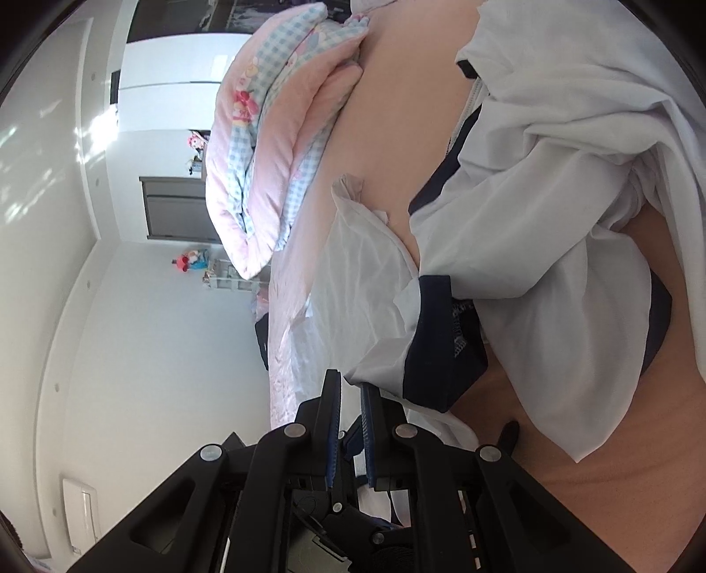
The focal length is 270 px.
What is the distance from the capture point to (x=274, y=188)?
27.66 inches

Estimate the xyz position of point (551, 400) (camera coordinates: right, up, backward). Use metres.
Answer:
(0.078, -0.037, -0.081)

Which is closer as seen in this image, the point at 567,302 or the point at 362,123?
the point at 567,302

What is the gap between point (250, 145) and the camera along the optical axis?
642 millimetres

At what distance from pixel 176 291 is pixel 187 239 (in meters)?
0.739

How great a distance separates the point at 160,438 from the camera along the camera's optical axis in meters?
1.596

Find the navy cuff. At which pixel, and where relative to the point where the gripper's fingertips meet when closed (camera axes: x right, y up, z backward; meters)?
[441,344], offset (0.036, 0.021, 0.021)

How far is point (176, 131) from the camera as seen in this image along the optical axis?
1589 millimetres

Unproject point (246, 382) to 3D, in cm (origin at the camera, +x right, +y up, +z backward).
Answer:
(-95.6, -68.2, -224.6)

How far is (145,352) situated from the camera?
6.338 ft

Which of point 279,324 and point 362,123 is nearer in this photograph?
point 362,123

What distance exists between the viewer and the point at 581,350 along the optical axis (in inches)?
2.67

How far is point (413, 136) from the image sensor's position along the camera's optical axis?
0.248m

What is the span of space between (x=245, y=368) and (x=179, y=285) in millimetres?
1189

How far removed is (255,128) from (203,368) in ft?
7.026

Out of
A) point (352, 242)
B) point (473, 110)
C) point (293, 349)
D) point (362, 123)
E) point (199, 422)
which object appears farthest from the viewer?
point (199, 422)

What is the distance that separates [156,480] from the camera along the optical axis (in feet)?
4.505

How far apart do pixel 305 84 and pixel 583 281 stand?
63.5cm
